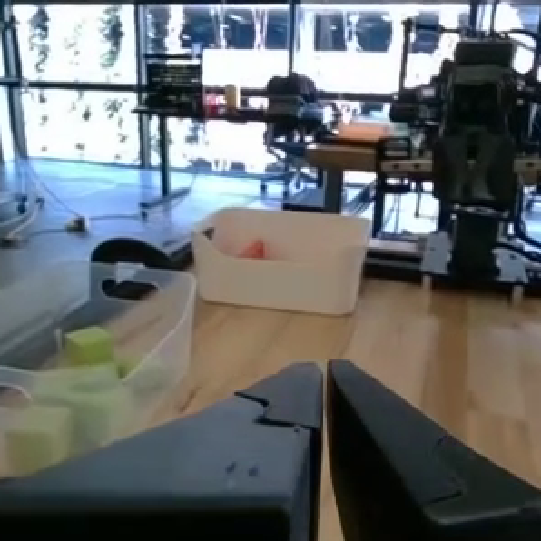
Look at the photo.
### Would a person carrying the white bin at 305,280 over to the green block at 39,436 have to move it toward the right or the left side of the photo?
left

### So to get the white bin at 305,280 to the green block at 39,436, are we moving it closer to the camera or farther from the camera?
closer

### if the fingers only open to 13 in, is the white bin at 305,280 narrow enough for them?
yes

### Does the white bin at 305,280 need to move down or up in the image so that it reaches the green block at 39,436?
down

